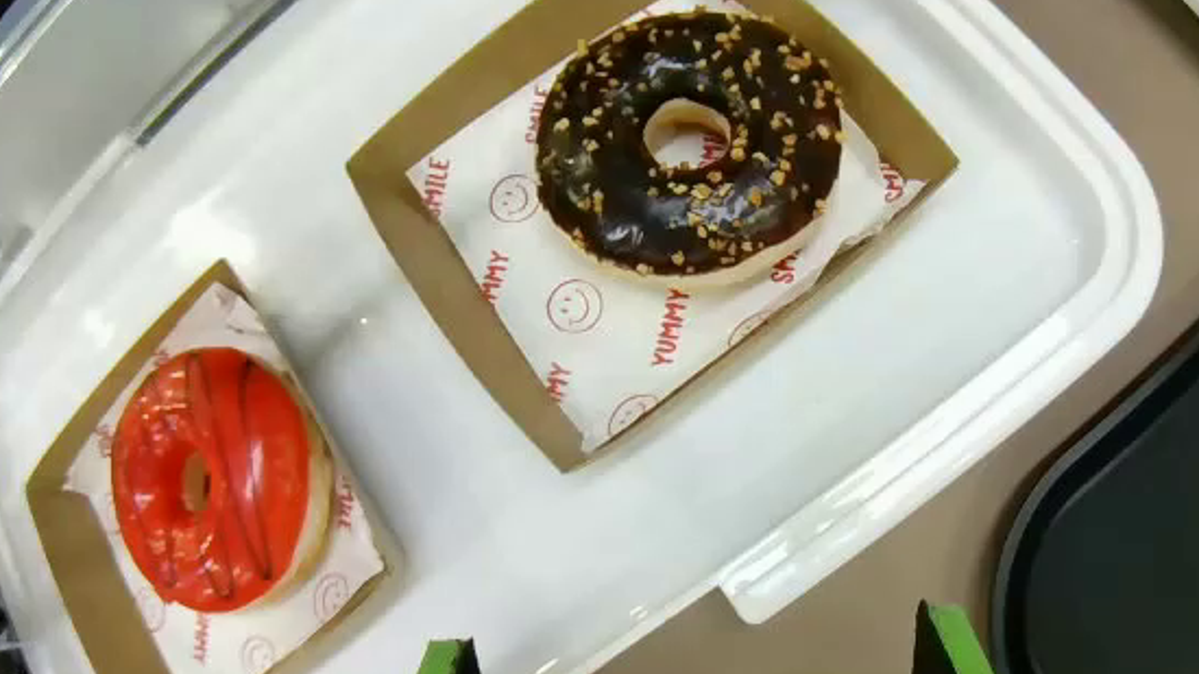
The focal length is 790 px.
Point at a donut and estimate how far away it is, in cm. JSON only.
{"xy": [729, 73], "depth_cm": 22.0}
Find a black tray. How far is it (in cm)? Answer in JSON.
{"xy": [1160, 594], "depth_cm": 20.5}
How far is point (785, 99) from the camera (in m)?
0.220
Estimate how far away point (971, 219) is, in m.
0.229
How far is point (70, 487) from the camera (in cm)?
28.0
